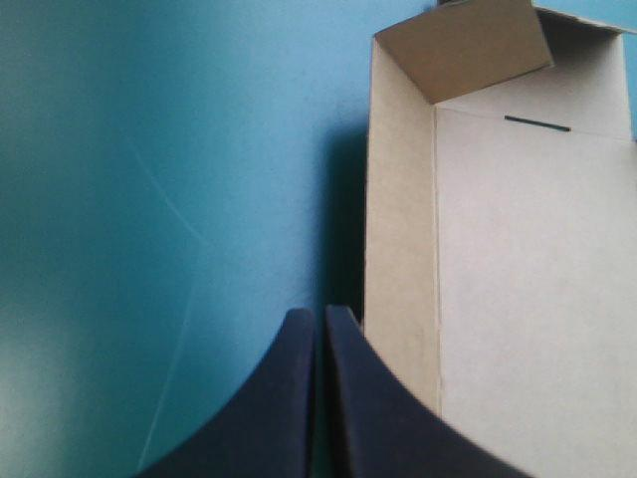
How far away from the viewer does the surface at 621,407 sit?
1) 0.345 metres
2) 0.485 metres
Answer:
1
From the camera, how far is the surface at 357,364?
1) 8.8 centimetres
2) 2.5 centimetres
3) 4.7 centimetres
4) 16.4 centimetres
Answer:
1
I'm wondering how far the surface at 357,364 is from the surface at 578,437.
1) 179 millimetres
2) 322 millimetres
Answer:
2
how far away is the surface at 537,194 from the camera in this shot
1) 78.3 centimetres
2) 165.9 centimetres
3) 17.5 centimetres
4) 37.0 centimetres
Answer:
4
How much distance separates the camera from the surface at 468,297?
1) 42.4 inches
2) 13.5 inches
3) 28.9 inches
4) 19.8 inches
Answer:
2
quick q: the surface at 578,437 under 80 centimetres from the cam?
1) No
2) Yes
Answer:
2
